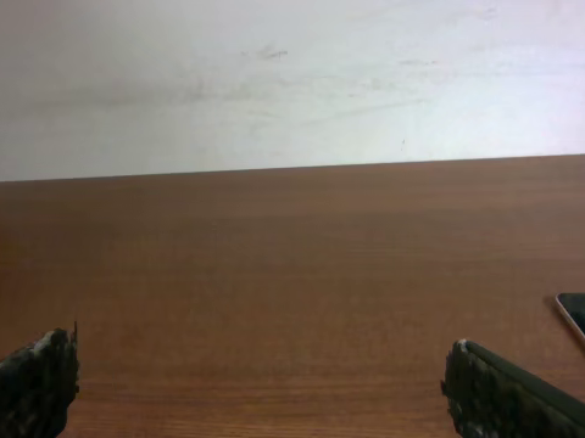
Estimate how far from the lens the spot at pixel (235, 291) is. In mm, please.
Roughly 384 millimeters from the viewpoint.
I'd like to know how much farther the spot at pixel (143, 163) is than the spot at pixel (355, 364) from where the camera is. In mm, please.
Looks like 331 millimeters.
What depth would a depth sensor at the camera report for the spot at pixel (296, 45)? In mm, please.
Estimated at 542 millimeters.
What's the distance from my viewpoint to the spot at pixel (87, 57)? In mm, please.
553 millimeters or so.
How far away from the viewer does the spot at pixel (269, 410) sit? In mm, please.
273 millimeters or so.
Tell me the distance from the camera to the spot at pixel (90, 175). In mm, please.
Maybe 648 millimeters.
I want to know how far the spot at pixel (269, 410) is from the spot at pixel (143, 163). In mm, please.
About 483 millimeters apart.
